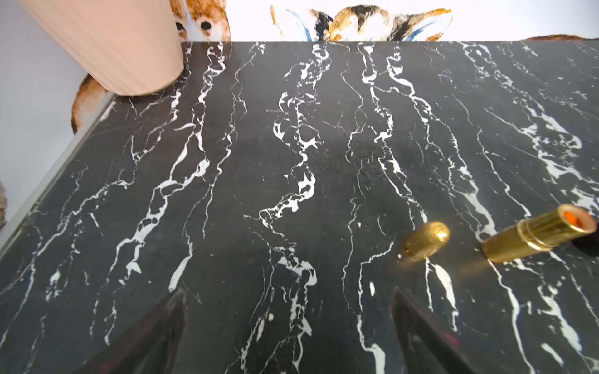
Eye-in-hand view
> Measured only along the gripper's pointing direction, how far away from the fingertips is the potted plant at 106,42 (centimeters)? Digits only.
18.2
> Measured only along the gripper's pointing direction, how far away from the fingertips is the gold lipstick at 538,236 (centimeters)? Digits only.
3.9
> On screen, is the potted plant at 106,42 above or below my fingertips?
above
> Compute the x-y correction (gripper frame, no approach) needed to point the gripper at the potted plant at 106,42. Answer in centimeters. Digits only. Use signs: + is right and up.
[-18.5, 11.1]
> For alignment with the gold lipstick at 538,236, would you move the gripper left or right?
right
